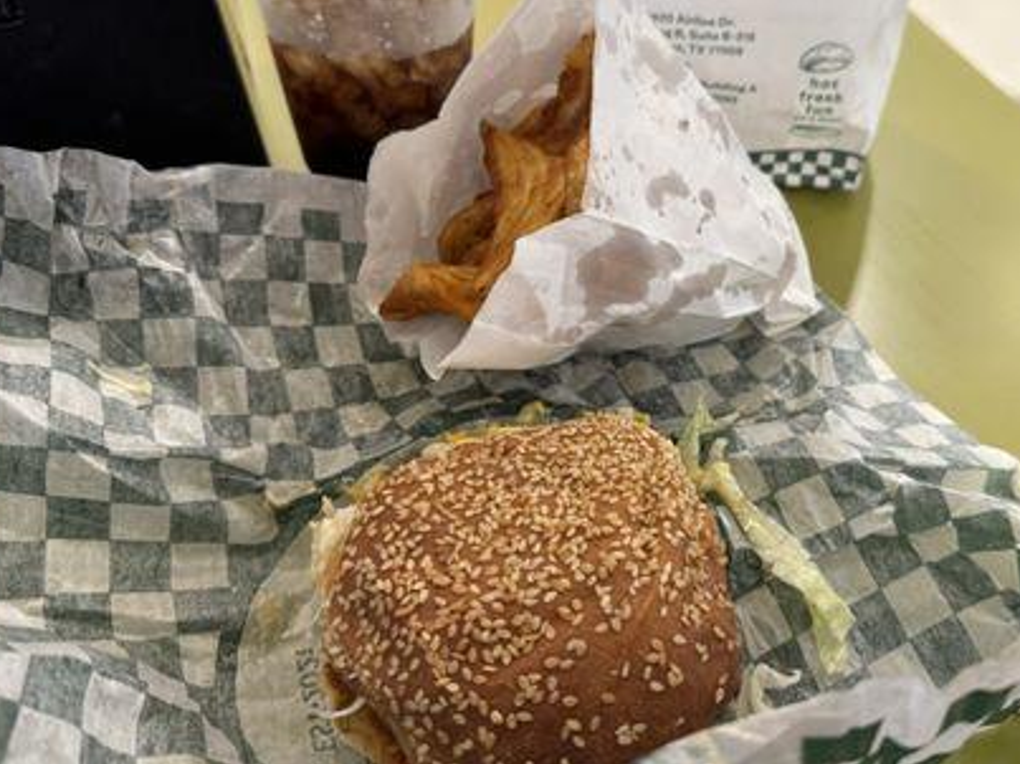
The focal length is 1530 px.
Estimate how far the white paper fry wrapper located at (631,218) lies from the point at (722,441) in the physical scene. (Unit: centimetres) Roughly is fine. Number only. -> 8
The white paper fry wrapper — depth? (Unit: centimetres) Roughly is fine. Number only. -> 45
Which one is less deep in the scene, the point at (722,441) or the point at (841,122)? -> point at (722,441)
